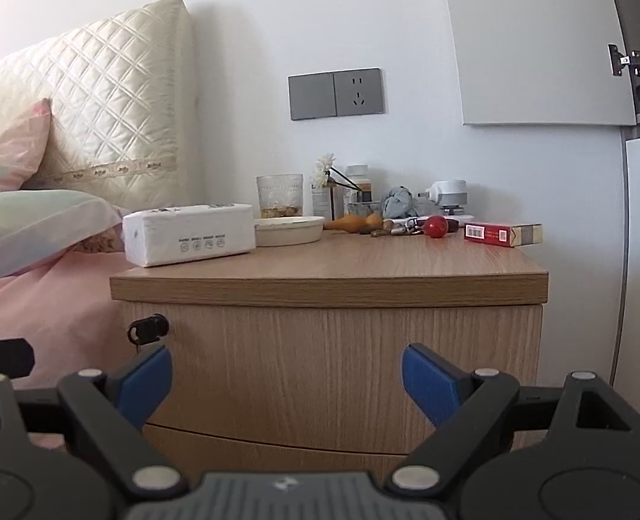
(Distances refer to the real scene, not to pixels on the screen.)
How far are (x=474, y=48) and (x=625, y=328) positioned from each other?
0.601 metres

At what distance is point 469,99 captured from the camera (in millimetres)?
710

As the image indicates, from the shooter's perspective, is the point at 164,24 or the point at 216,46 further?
the point at 216,46

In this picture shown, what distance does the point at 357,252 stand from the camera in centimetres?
47.5

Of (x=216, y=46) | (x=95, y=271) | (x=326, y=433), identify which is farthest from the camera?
(x=216, y=46)

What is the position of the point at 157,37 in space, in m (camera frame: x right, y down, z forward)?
(-0.297, -0.415, 0.711)

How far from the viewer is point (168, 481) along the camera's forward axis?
0.055m

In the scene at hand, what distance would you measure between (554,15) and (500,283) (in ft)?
2.072

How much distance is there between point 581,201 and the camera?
0.718 m

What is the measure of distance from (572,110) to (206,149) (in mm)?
704

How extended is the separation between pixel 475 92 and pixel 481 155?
0.113m

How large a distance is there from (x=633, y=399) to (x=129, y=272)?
2.796 feet

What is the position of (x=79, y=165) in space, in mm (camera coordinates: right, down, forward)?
(-451, -176, 734)

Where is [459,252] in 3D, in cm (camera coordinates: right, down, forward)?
(14.1, -0.7, 43.3)

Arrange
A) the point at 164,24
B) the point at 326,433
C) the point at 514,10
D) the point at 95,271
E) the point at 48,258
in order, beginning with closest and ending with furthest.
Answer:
the point at 326,433 → the point at 48,258 → the point at 95,271 → the point at 514,10 → the point at 164,24

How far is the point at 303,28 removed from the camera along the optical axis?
2.497 feet

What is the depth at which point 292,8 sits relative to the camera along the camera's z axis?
75.7 centimetres

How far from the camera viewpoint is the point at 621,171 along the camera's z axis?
2.253 feet

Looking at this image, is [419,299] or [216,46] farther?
[216,46]

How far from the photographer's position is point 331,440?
0.388 m

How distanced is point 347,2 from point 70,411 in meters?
0.848

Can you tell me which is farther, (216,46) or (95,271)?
(216,46)

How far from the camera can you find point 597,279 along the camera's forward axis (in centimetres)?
73.4
